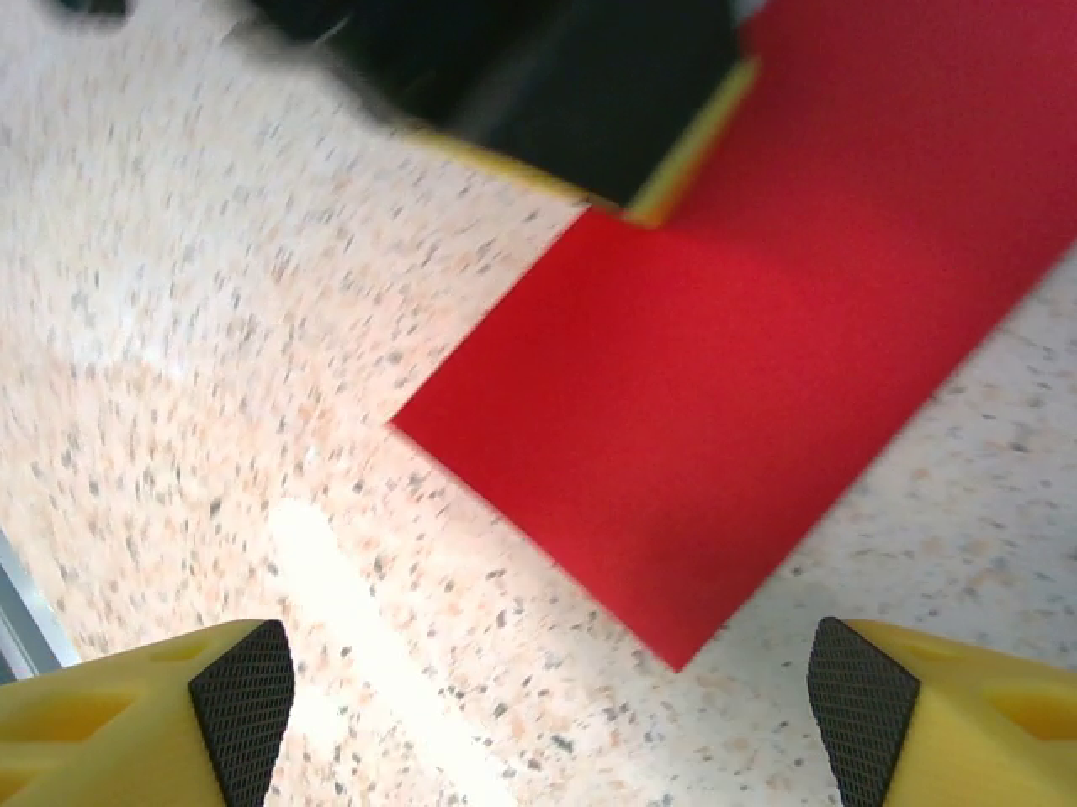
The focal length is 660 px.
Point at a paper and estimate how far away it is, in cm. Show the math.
Location: (758, 370)
Edge pixels: (698, 181), (931, 391)
Size in the image = √((931 − 698)² + (391 − 181)²) = 314 px
Real size ≈ 8.1 cm
Distance from the camera = focal length × real size / size in the image = 660 × 8.1 / 314 = 17.0 cm
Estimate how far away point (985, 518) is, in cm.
15.3
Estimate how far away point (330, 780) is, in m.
0.176
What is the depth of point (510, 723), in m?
0.168
